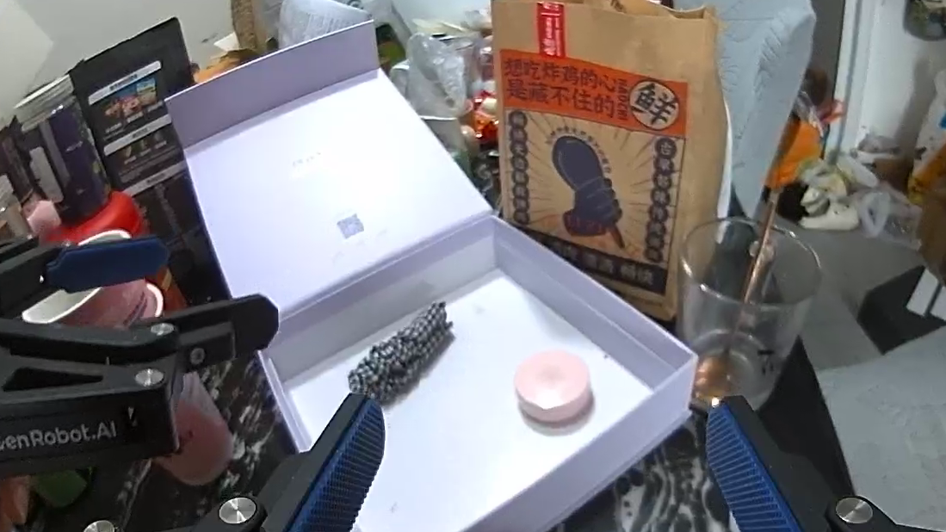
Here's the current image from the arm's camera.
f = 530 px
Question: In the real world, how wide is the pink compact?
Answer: 4.8 centimetres.

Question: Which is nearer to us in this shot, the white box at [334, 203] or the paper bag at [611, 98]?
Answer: The paper bag.

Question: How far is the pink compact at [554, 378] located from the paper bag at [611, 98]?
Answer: 18.5 centimetres.

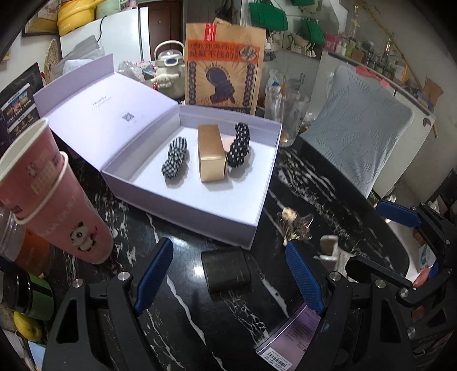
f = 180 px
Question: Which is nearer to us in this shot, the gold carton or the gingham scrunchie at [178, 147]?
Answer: The gold carton.

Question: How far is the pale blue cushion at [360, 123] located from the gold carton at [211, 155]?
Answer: 75.1 centimetres.

